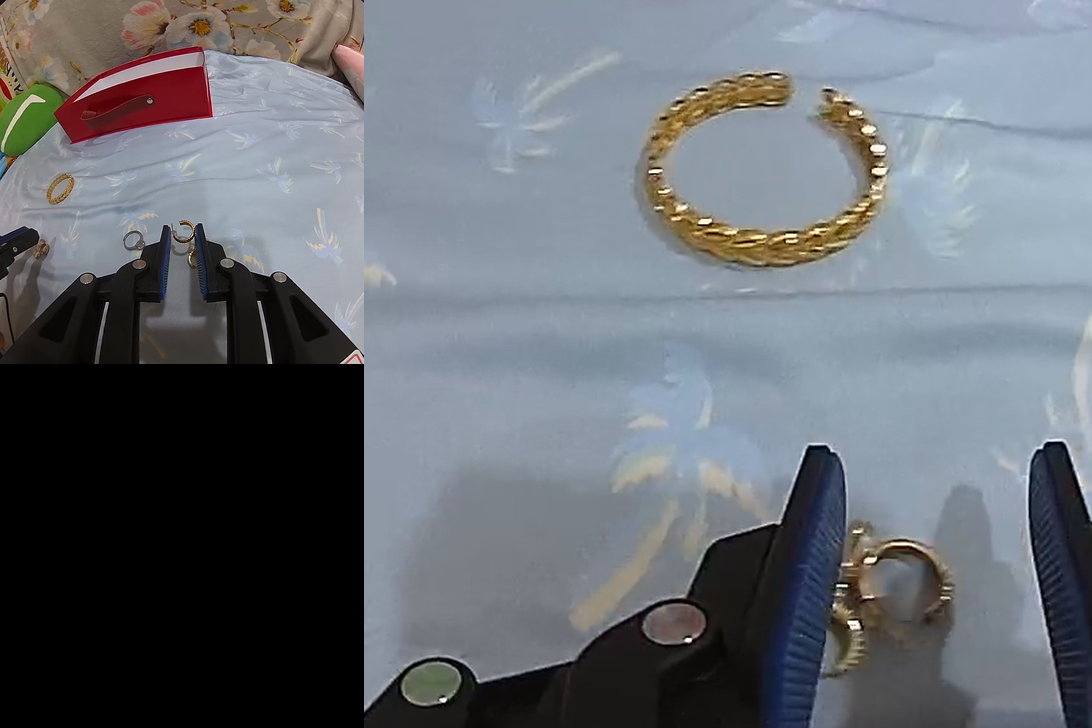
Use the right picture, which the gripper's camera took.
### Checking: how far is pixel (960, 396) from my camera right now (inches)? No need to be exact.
7 inches

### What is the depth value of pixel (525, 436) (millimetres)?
165 millimetres

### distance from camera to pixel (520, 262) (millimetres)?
188 millimetres

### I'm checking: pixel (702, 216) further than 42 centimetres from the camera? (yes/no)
no

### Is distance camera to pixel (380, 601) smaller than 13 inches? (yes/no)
yes

